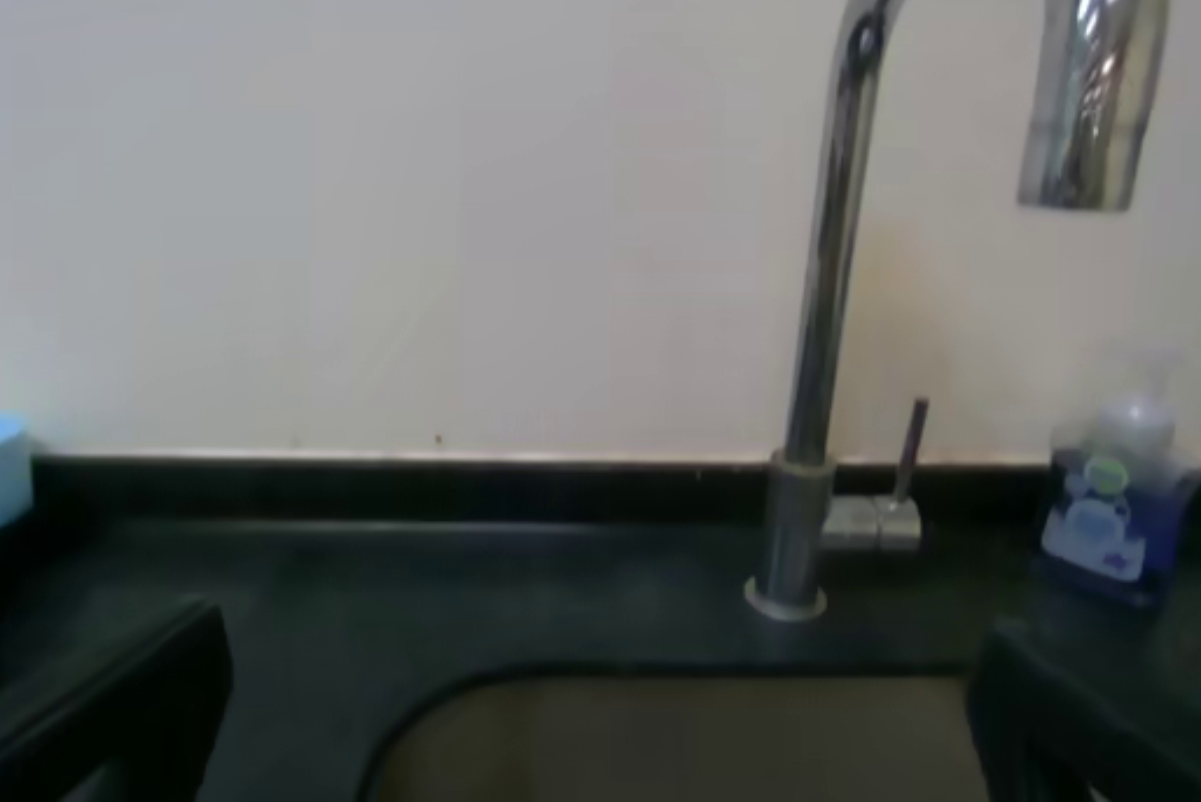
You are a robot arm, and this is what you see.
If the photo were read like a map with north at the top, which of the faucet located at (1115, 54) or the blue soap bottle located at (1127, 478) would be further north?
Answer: the faucet
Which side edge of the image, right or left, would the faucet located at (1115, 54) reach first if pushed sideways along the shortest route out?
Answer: right
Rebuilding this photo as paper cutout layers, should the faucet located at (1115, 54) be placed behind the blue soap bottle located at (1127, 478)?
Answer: no
